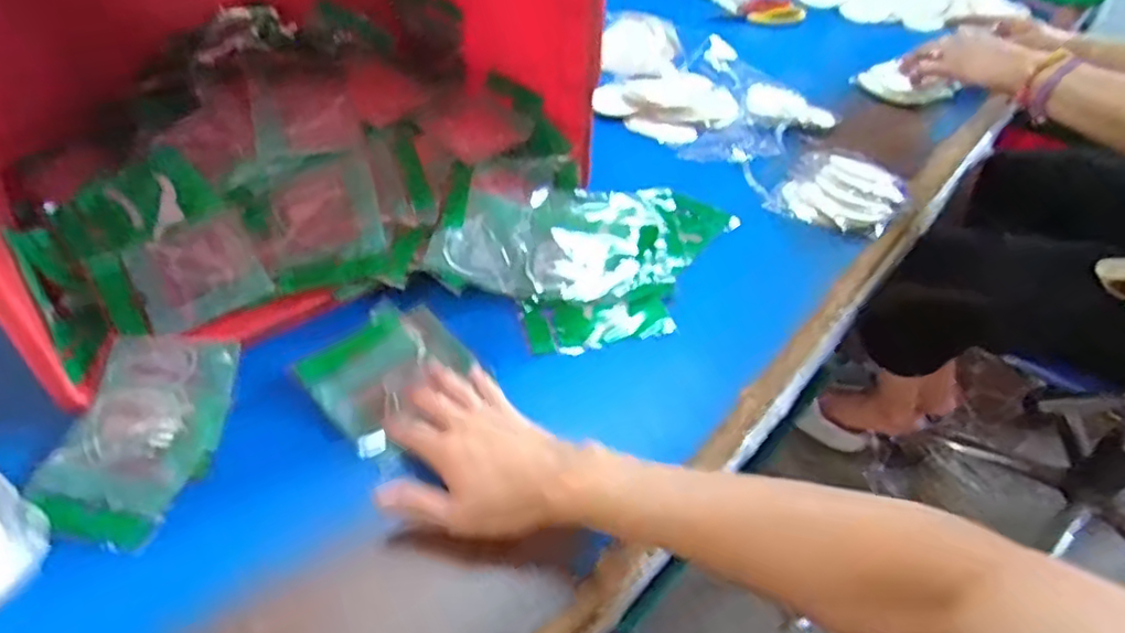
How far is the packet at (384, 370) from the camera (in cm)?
61.2
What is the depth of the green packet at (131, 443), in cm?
55.7
